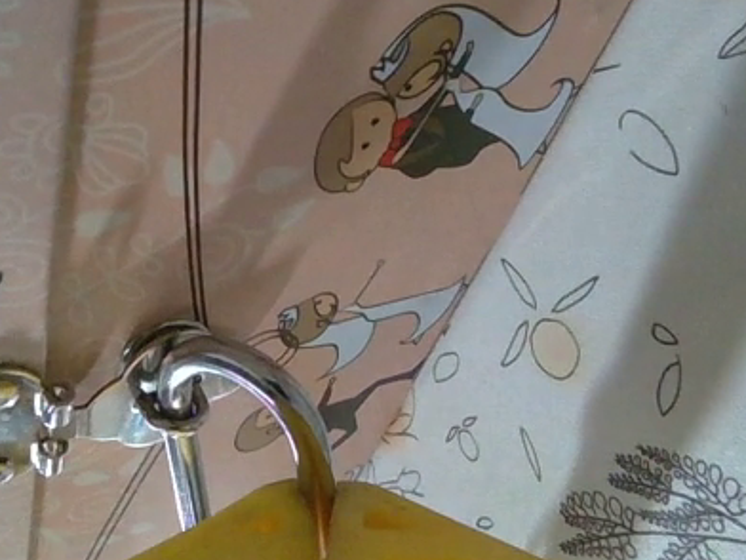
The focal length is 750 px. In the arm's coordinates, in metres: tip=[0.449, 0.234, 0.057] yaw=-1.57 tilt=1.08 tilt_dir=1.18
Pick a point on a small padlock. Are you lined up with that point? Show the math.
Small padlock: at (267, 387)
Where the gripper would land if lowered vertically: (552, 456)
Offset right in the picture ≈ 0.001 m
Offset up in the picture ≈ 0.019 m
Picture right, in the arm's axes = (cos(yaw), sin(yaw)) = (cos(-1.57), sin(-1.57)) = (0.001, -1.000)
Picture up, in the arm's axes = (-sin(yaw), cos(yaw)) = (1.000, 0.001)
Move = offset right × picture right + offset up × picture up = 0.001 × (0.001, -1.000) + 0.019 × (1.000, 0.001) = (0.019, -0.001) m
Target = tip + move = (0.449, 0.234) + (0.019, -0.001) = (0.468, 0.233) m
Distance to move = √(0.019² + (-0.001)²) = 0.019 m
Lined up (within 0.02 m)? 0.019 < 0.02, so yes
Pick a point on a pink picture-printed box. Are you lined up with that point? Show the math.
Pink picture-printed box: at (40, 69)
Where the gripper would land if lowered vertically: (552, 456)
Offset right in the picture ≈ 0.014 m (measured parallel to the ground, though from here the point appears left of the landing spot)
Offset up in the picture ≈ 0.053 m
Picture right, in the arm's axes = (cos(yaw), sin(yaw)) = (cos(-1.57), sin(-1.57)) = (0.001, -1.000)
Picture up, in the arm's axes = (-sin(yaw), cos(yaw)) = (1.000, 0.001)
Move = offset right × picture right + offset up × picture up = 0.014 × (0.001, -1.000) + 0.053 × (1.000, 0.001) = (0.053, -0.014) m
Target = tip + move = (0.449, 0.234) + (0.053, -0.014) = (0.502, 0.220) m
Distance to move = √(0.053² + (-0.014)²) = 0.055 m
Lined up (within 0.02 m)? 0.055 ≥ 0.02, so no
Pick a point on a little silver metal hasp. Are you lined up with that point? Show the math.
Little silver metal hasp: at (0, 423)
Where the gripper would land if lowered vertically: (552, 456)
Offset right in the picture ≈ -0.011 m
Offset up in the picture ≈ 0.016 m
Picture right, in the arm's axes = (cos(yaw), sin(yaw)) = (cos(-1.57), sin(-1.57)) = (0.001, -1.000)
Picture up, in the arm's axes = (-sin(yaw), cos(yaw)) = (1.000, 0.001)
Move = offset right × picture right + offset up × picture up = -0.011 × (0.001, -1.000) + 0.016 × (1.000, 0.001) = (0.016, 0.011) m
Target = tip + move = (0.449, 0.234) + (0.016, 0.011) = (0.465, 0.245) m
Distance to move = √(0.016² + 0.011²) = 0.019 m
Lined up (within 0.02 m)? 0.019 < 0.02, so yes
